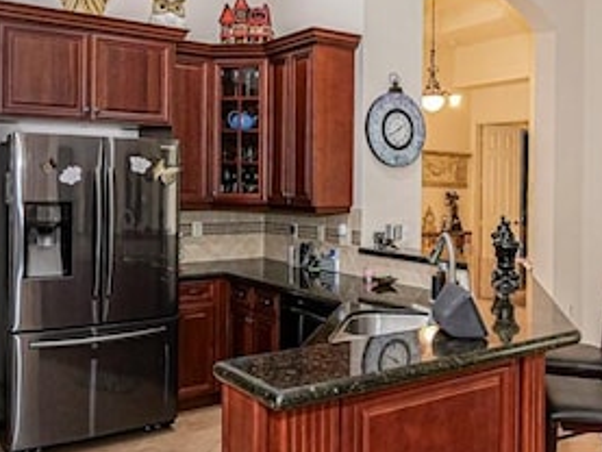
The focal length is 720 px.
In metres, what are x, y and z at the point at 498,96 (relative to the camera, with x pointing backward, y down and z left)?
(-8.71, -1.63, -2.50)

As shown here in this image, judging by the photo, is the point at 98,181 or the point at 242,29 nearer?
the point at 98,181

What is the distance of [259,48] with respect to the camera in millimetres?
4758

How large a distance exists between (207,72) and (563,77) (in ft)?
9.28

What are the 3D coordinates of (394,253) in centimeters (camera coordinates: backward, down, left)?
(-415, 15, -56)

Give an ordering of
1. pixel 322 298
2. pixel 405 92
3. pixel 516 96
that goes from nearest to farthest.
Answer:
pixel 322 298
pixel 405 92
pixel 516 96

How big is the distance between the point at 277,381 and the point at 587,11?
201 inches

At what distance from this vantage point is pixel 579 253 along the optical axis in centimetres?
569

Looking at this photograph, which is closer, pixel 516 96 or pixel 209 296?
pixel 209 296

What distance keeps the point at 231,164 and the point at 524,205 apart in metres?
4.91

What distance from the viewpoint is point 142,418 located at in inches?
168

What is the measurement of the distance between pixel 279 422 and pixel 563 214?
15.0 ft

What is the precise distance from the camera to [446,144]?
9.14 meters

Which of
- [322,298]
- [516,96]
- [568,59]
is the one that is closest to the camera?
[322,298]

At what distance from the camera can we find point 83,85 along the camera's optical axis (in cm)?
418

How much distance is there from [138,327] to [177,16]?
1949mm

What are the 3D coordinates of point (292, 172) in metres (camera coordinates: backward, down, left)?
(-4.56, -0.34, 0.04)

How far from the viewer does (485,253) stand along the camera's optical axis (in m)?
9.40

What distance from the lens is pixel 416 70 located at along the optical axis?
4.67 metres

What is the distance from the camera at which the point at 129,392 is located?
4.22 meters

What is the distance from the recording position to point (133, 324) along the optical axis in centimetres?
420

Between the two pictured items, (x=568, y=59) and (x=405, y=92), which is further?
(x=568, y=59)

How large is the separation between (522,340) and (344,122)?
266 centimetres
